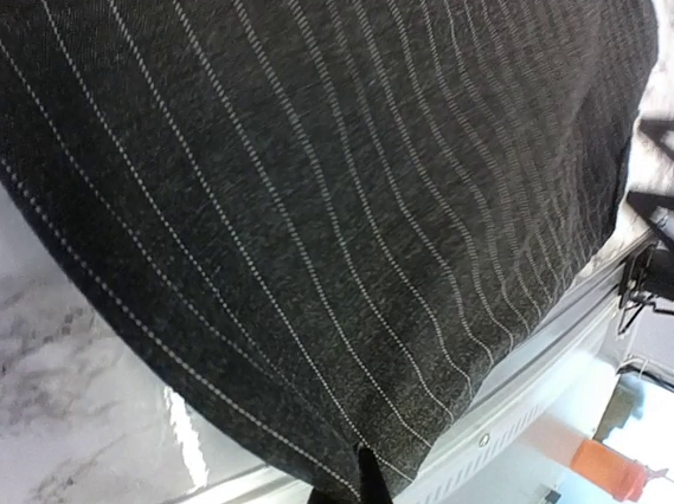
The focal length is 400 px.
Estimate the left/right move needed to align the gripper with the fabric at x=322, y=185. (in millimetres)
Left 7 millimeters
By how much should the gripper move forward to bring its tips level with the fabric at x=322, y=185?
a. 39 millimeters
b. 20 millimeters
c. 74 millimeters
a
